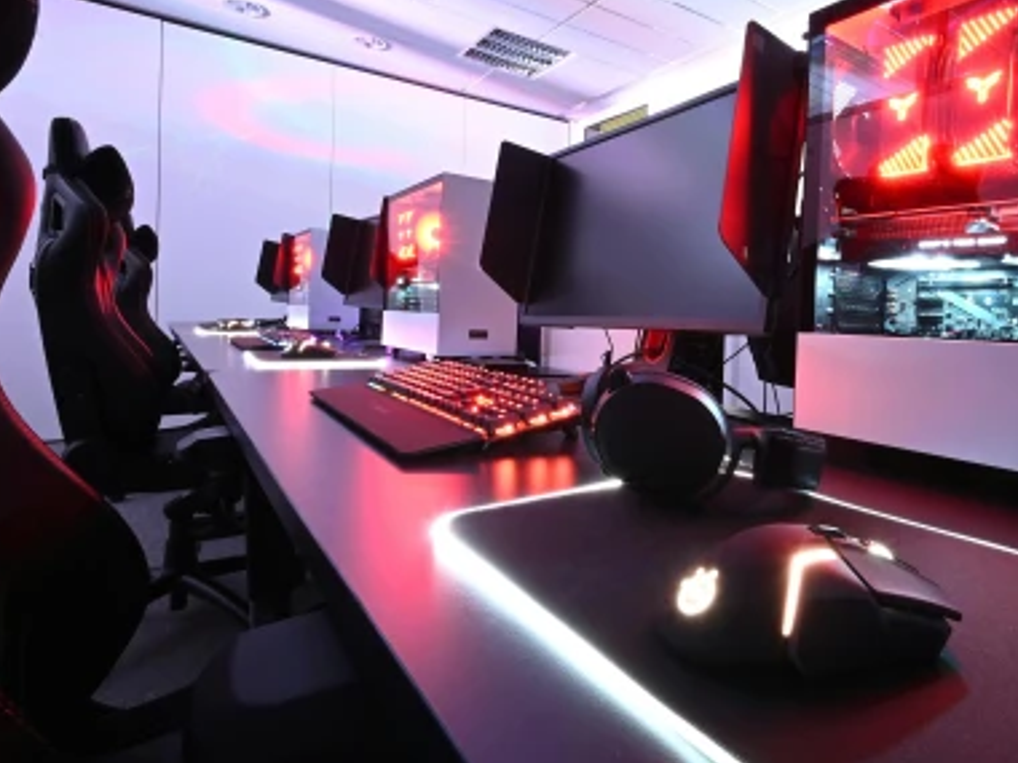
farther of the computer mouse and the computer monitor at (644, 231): The computer monitor.
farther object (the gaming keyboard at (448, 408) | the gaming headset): The gaming keyboard.
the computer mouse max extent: 127 millimeters.
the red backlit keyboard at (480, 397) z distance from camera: 705 millimeters.
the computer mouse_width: 64 millimeters.
